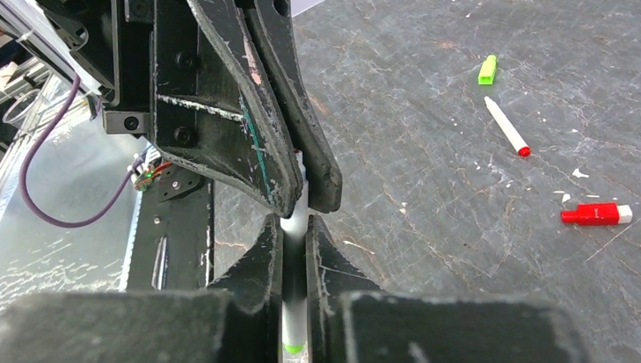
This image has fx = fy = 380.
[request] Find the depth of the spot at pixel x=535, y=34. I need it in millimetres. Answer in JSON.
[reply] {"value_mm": 423}
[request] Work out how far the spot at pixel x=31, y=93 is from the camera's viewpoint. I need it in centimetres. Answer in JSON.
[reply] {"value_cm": 109.0}
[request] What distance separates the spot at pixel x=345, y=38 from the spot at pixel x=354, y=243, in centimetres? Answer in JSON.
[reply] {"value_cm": 34.5}
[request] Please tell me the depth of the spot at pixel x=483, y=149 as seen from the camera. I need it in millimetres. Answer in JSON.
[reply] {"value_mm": 363}
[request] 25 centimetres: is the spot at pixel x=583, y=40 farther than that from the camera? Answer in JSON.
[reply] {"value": true}
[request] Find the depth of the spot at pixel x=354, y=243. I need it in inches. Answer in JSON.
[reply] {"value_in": 14.1}
